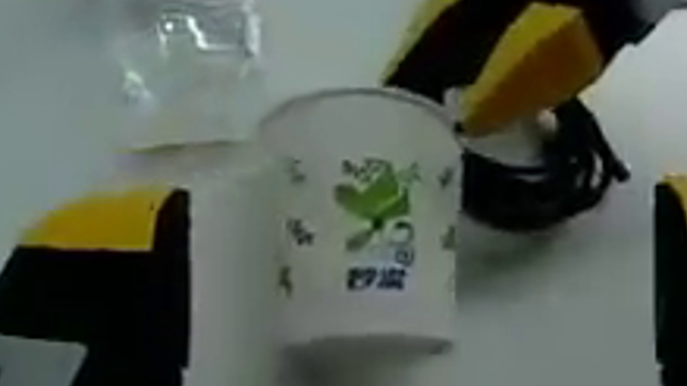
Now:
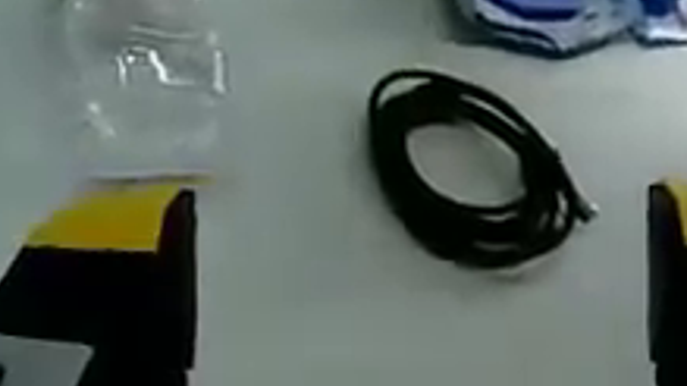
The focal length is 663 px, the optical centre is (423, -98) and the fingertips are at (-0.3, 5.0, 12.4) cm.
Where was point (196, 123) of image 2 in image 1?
[232, 88]
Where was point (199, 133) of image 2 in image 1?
[234, 97]
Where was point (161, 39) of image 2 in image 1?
[199, 5]
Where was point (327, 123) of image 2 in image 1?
[361, 82]
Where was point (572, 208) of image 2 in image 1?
[608, 167]
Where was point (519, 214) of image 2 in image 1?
[553, 175]
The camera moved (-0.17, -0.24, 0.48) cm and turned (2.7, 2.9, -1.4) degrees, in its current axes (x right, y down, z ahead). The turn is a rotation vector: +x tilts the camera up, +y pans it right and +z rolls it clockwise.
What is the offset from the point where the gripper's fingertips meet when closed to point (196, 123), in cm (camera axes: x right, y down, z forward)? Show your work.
Match in image 1: (232, 88)
Lens distortion: too large to triangulate
Estimated depth ≈ 21.8 cm
Right of the camera ≈ -8.1 cm
Down from the camera ≈ 7.9 cm
Offset = (right, down, depth) - fingertips = (-8.1, 7.9, 21.8) - (-0.3, 5.0, 12.4) = (-7.8, 2.9, 9.4) cm
Between the fingers? no
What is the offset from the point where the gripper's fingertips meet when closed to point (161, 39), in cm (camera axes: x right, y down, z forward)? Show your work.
Match in image 1: (199, 5)
Lens distortion: too large to triangulate
Estimated depth ≈ 21.4 cm
Right of the camera ≈ -9.1 cm
Down from the camera ≈ 4.7 cm
Offset = (right, down, depth) - fingertips = (-9.1, 4.7, 21.4) - (-0.3, 5.0, 12.4) = (-8.8, -0.3, 9.0) cm
Between the fingers? no
